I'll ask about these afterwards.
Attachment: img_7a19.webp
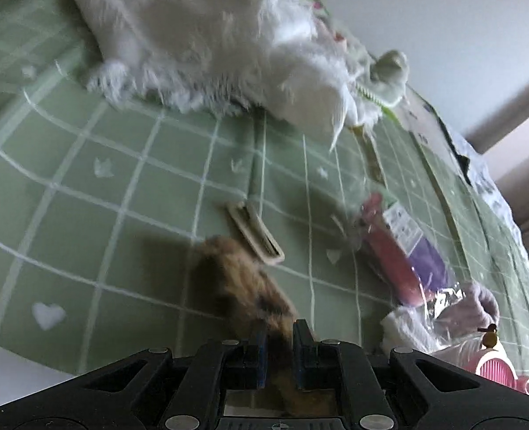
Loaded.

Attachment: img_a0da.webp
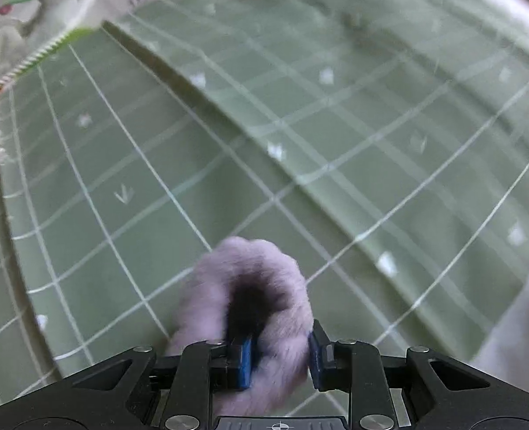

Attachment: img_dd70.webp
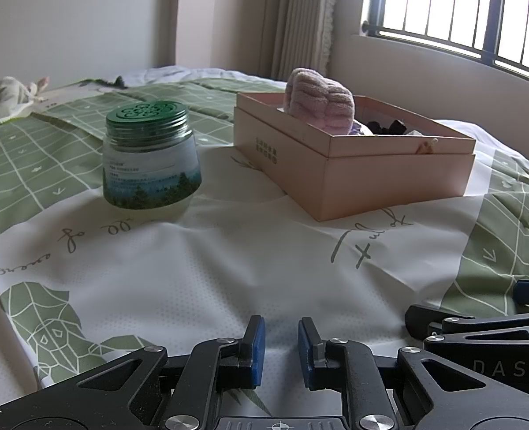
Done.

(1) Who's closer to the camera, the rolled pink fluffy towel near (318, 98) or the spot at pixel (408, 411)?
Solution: spot at pixel (408, 411)
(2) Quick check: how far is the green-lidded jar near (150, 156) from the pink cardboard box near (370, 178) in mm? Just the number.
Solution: 165
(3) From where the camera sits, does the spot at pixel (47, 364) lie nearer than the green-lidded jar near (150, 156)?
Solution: yes
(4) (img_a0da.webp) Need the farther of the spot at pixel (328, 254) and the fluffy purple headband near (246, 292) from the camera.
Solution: spot at pixel (328, 254)
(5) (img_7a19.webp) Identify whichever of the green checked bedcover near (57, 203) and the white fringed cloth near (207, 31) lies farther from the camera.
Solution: white fringed cloth
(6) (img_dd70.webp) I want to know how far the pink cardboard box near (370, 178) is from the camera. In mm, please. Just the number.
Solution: 246
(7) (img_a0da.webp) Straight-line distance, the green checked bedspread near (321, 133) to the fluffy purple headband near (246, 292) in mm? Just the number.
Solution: 145
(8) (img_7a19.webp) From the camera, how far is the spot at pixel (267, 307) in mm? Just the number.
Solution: 170
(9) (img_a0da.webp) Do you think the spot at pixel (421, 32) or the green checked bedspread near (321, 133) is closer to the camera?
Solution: green checked bedspread near (321, 133)
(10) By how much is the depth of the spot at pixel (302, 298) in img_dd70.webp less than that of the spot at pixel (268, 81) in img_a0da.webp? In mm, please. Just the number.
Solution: 80
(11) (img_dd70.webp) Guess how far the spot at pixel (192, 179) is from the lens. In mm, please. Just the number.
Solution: 251
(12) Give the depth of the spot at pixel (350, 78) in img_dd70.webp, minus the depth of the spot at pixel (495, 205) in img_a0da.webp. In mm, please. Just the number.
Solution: 1496
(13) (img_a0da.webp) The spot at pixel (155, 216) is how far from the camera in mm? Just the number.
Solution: 199
